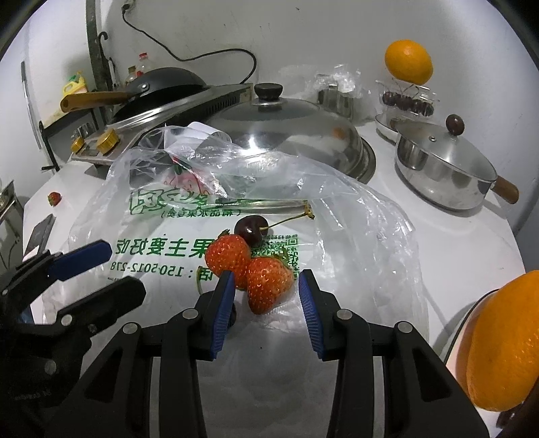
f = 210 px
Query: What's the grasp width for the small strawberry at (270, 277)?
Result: A grasp on the small strawberry at (270, 277) requires a jaw opening of about 3.0 centimeters.
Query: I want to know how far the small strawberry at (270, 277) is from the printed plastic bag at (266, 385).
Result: From the small strawberry at (270, 277) to the printed plastic bag at (266, 385) it is 7.1 centimeters.
